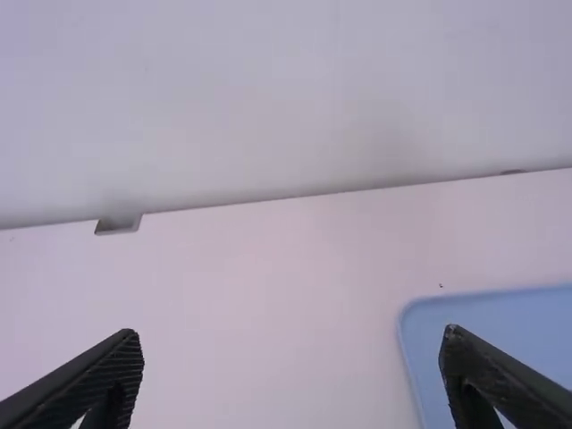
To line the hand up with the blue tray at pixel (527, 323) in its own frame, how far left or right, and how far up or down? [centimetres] The gripper should go 24.2 centimeters right and 17.7 centimeters down.
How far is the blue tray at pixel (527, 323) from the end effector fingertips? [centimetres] That's about 36.1 centimeters.
